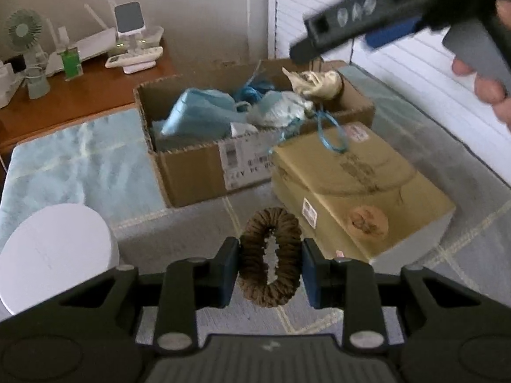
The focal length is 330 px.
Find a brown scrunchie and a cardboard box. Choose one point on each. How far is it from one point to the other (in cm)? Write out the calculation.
Brown scrunchie: at (278, 222), depth: about 13.4 cm
Cardboard box: at (363, 202), depth: about 22.6 cm
Offset across the image: about 6.3 cm
Depth offset = 22.6 - 13.4 = 9.2 cm
Distance = sqrt(offset across the image^2 + depth offset^2) = sqrt(6.3^2 + 9.2^2) = 11.2 cm
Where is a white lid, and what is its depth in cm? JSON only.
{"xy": [63, 246], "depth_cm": 18.2}
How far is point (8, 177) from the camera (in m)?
0.325
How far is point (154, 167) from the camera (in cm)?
25.8
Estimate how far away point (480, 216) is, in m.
0.286
